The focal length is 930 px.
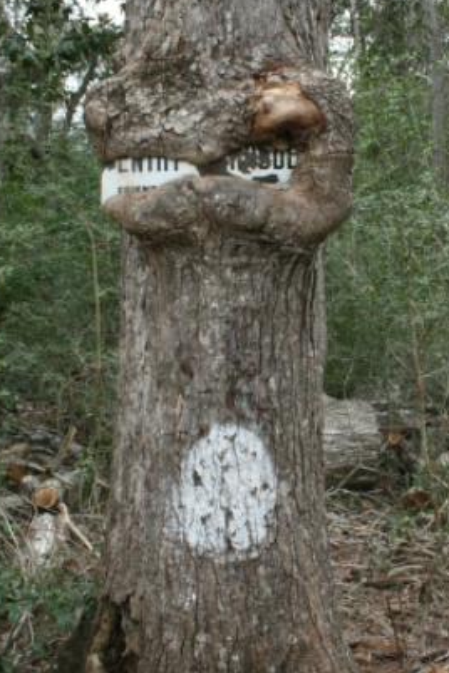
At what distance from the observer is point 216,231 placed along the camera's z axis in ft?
7.68

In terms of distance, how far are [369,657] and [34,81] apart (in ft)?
20.3

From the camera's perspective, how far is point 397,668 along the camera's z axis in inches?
136

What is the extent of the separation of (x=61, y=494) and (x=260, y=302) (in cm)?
242

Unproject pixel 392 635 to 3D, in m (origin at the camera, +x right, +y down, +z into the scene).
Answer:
(0.66, 1.18, 3.67)

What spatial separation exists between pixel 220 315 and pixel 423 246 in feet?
10.2

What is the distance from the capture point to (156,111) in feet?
7.89

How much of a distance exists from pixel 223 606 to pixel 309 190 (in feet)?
3.58

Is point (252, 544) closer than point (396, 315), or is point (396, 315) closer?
point (252, 544)

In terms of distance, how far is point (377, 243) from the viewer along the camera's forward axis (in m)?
5.70

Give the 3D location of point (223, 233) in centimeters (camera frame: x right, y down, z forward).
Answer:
(0, -26, 234)

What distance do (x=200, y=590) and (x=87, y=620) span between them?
1.70 ft

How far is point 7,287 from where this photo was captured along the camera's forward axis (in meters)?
5.62

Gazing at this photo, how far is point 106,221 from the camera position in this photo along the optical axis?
5.41 metres

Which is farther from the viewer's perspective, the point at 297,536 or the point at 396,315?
the point at 396,315

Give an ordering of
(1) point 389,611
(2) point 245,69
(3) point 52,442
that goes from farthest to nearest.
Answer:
(3) point 52,442
(1) point 389,611
(2) point 245,69

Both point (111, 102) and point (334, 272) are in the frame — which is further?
point (334, 272)

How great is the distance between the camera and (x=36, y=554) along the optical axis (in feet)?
11.8

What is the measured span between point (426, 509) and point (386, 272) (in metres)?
1.46

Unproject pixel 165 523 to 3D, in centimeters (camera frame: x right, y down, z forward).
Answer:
(-16, 49, 246)

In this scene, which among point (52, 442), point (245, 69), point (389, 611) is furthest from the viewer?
point (52, 442)

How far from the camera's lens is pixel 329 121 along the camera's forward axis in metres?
2.41

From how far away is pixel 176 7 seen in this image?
2467 millimetres
